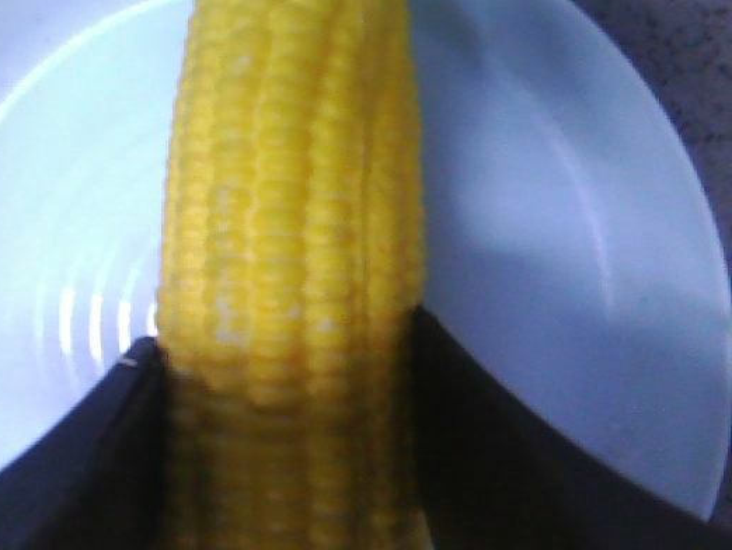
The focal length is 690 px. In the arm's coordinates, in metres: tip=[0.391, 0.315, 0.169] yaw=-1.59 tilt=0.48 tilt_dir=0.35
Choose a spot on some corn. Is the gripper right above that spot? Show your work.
Corn: pixel (293, 240)
Going straight down, the gripper lands at: (296, 386)
Offset right in the picture: about 0.004 m
Offset up in the picture: about 0.024 m
Picture right, in the arm's axes = (cos(yaw), sin(yaw)) = (cos(-1.59), sin(-1.59)) = (-0.019, -1.000)
Picture up, in the arm's axes = (-sin(yaw), cos(yaw)) = (1.000, -0.019)
Move = offset right * picture right + offset up * picture up = 0.004 * (-0.019, -1.000) + 0.024 * (1.000, -0.019) = (0.024, -0.004) m
Goal = tip + move = (0.391, 0.315) + (0.024, -0.004) = (0.415, 0.311) m
Length of the move = sqrt(0.024^2 + (-0.004)^2) = 0.024 m
Lined up (within 0.02 m)? 0.024 >= 0.02, so no
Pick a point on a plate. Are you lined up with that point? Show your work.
Plate: pixel (0, 185)
Going straight down, the gripper lands at: (296, 386)
Offset right in the picture: about -0.077 m
Offset up in the picture: about 0.041 m
Picture right, in the arm's axes = (cos(yaw), sin(yaw)) = (cos(-1.59), sin(-1.59)) = (-0.019, -1.000)
Picture up, in the arm's axes = (-sin(yaw), cos(yaw)) = (1.000, -0.019)
Move = offset right * picture right + offset up * picture up = -0.077 * (-0.019, -1.000) + 0.041 * (1.000, -0.019) = (0.042, 0.076) m
Goal = tip + move = (0.391, 0.315) + (0.042, 0.076) = (0.433, 0.391) m
Length of the move = sqrt(0.042^2 + 0.076^2) = 0.087 m
Lined up (within 0.02 m)? 0.087 >= 0.02, so no
